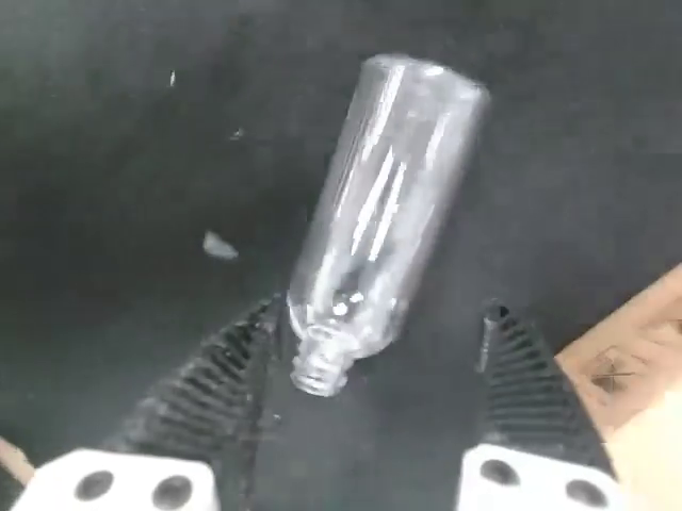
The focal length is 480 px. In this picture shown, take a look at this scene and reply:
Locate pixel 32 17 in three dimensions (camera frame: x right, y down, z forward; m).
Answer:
(-0.103, -0.079, 0.163)

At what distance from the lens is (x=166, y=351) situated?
0.19 m

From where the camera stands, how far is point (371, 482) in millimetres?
213

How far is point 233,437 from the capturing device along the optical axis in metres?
0.09

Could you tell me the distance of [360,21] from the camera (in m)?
0.17

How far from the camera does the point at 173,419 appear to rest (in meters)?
0.09

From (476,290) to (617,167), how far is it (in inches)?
2.93

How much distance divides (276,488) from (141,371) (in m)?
0.08

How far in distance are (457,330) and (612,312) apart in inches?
2.67

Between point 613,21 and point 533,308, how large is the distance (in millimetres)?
115

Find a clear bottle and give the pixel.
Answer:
(378, 213)

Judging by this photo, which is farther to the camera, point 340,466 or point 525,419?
point 340,466

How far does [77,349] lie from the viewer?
185 millimetres

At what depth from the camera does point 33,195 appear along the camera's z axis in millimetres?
174

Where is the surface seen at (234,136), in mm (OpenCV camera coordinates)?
(-37, -42, 177)

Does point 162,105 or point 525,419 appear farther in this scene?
point 162,105

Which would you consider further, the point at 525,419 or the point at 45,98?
the point at 45,98

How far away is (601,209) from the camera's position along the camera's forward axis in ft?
0.65
